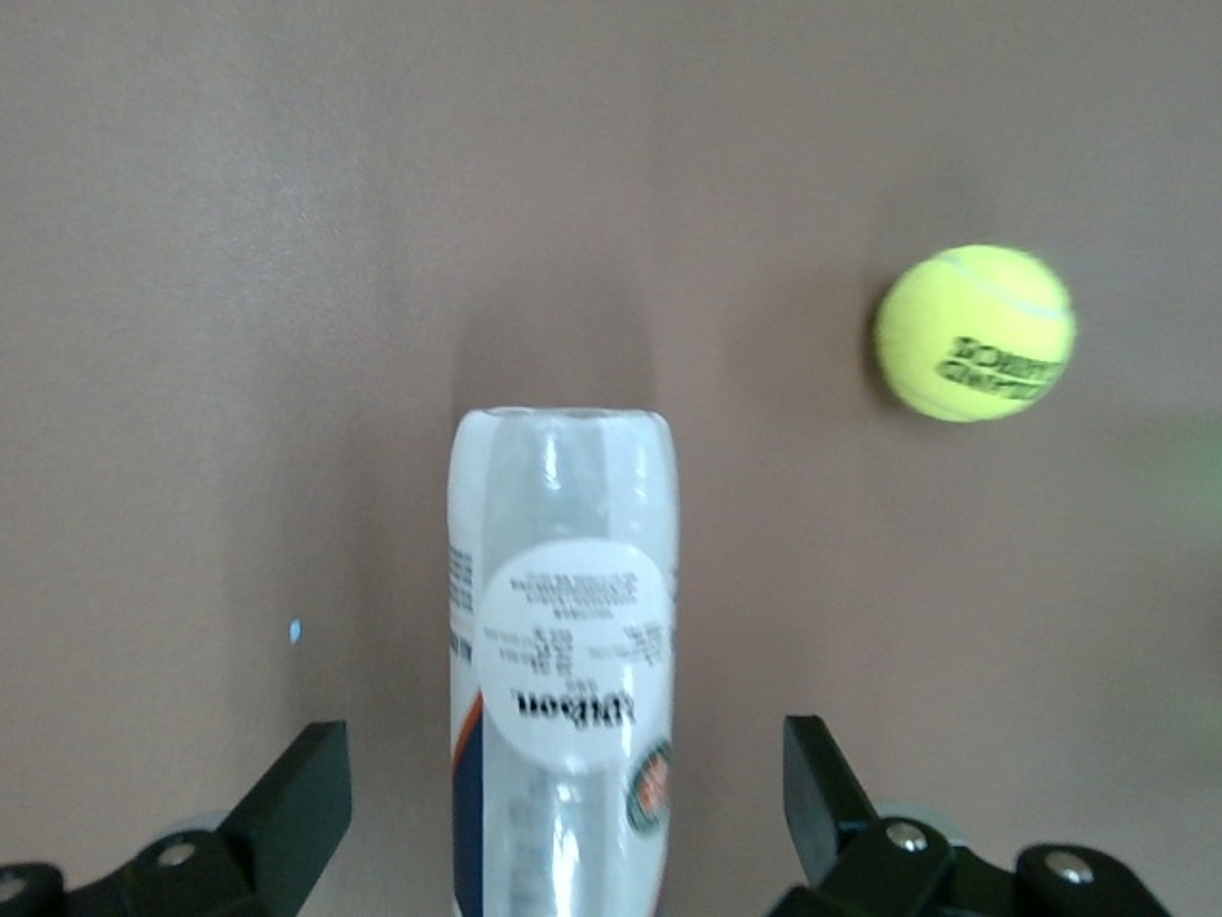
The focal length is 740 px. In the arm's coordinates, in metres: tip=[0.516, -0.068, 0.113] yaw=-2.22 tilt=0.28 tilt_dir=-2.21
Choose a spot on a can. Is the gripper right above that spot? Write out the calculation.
Can: pixel (558, 669)
Spot straight below the gripper: (526, 648)
Gap right in the picture ~ 0.008 m
Gap up in the picture ~ -0.006 m
Picture right, in the arm's axes = (cos(yaw), sin(yaw)) = (cos(-2.22), sin(-2.22)) = (-0.605, -0.797)
Picture up, in the arm's axes = (-sin(yaw), cos(yaw)) = (0.797, -0.605)
Move = gap right * picture right + gap up * picture up = 0.008 * (-0.605, -0.797) + (-0.006) * (0.797, -0.605) = (-0.010, -0.003) m
New position = tip + move = (0.516, -0.068) + (-0.010, -0.003) = (0.506, -0.071) m
Length of the move = sqrt((-0.010)**2 + (-0.003)**2) = 0.010 m
Lined up (within 0.02 m)? 0.010 < 0.02, so yes
